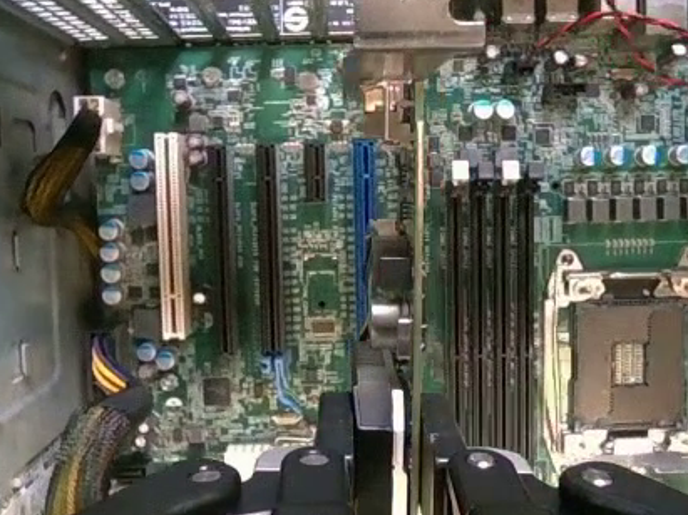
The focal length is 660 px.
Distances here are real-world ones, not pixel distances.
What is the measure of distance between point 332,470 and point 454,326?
0.610ft

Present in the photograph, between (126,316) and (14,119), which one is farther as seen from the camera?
(126,316)

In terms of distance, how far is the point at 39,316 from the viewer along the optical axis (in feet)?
0.806

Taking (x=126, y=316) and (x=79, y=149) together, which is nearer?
(x=79, y=149)

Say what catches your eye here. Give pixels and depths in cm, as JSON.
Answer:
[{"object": "motherboard", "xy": [317, 283], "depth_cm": 28.7}]

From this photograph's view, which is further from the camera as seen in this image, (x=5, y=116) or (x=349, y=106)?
(x=349, y=106)

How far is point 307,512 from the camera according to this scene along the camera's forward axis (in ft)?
0.307

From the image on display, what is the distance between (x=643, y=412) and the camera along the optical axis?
11.56 inches

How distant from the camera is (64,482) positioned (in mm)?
208

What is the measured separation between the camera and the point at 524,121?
0.282m

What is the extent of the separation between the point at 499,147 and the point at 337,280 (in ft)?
0.296

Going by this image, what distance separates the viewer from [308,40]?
28.0 cm

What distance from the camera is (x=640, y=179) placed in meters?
0.285

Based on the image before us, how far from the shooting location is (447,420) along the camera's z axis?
0.137 m

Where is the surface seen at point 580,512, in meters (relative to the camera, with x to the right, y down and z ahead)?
(0.036, 0.039, 0.103)

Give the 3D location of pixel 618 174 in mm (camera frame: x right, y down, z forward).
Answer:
(119, -36, 285)

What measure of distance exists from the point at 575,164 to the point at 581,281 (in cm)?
5.1

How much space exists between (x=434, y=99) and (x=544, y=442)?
158 millimetres
